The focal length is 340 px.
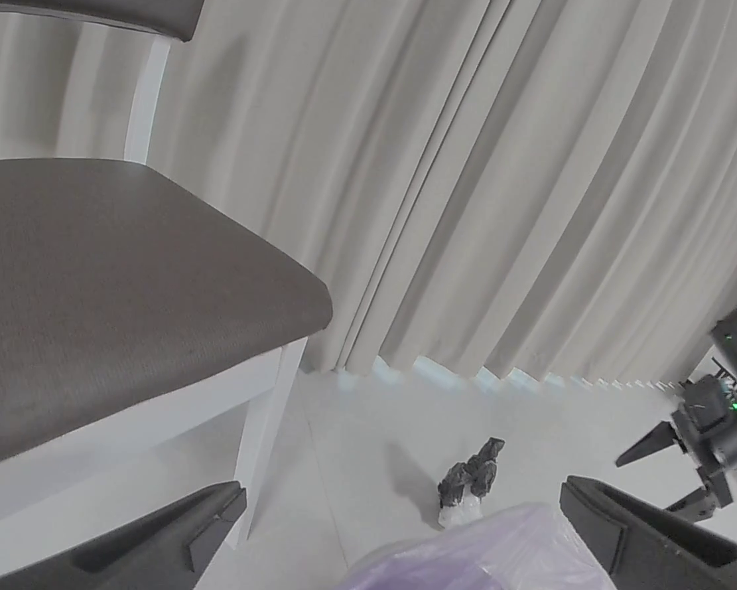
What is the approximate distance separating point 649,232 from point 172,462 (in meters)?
1.586

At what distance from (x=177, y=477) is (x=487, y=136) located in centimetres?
93.4

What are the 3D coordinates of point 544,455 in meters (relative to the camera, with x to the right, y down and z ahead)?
(0.523, 0.476, 0.880)

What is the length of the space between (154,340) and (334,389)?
722 mm

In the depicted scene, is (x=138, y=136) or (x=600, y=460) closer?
(x=138, y=136)

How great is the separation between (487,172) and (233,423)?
0.774 meters

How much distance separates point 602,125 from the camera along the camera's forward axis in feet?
2.400

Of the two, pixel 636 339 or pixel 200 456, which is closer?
pixel 200 456

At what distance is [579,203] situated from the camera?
0.903 meters

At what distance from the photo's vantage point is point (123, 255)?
0.192 metres

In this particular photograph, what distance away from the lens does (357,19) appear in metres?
0.554

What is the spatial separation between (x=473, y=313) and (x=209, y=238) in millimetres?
855

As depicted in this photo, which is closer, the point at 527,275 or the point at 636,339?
the point at 527,275

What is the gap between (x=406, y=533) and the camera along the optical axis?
541 mm

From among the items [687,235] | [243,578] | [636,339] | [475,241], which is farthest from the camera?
[636,339]

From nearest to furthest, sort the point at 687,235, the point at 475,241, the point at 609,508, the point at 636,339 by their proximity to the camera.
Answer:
1. the point at 609,508
2. the point at 475,241
3. the point at 687,235
4. the point at 636,339

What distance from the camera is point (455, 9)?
1.744 feet

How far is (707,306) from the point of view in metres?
1.616

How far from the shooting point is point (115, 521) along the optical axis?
376 mm

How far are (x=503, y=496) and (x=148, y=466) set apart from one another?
2.442ft

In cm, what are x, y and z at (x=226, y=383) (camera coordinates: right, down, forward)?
(-9.9, 6.0, 22.5)

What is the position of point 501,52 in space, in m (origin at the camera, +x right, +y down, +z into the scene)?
(0.258, -0.492, 0.581)

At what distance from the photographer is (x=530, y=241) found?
2.874 feet
